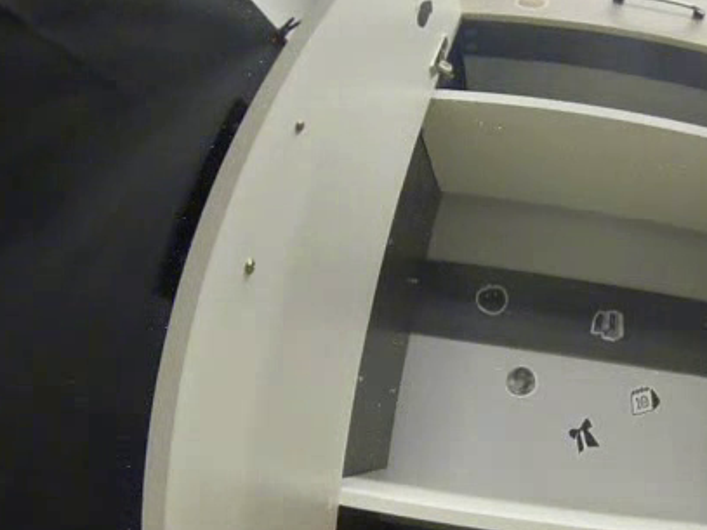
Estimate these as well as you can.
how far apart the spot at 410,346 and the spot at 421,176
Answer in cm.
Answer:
25.1 cm
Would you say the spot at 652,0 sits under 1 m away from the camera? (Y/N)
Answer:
Y
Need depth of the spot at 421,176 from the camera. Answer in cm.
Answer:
64.5 cm
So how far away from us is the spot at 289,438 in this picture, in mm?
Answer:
329 mm
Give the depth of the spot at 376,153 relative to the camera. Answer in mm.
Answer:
433 mm
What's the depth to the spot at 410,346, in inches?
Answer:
28.6 in
